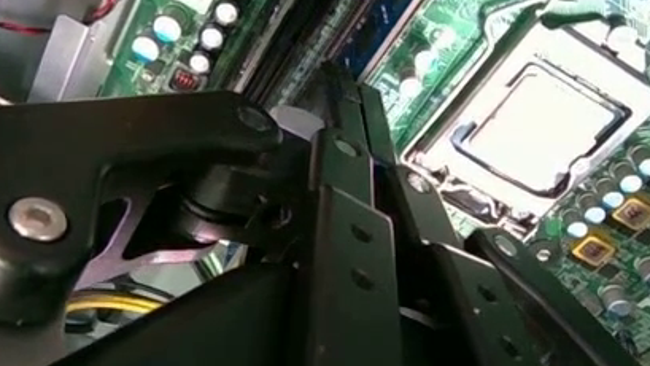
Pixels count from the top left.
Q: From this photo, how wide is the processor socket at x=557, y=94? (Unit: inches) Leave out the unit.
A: 2.5
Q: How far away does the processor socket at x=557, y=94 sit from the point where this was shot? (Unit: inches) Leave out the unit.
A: 7.0
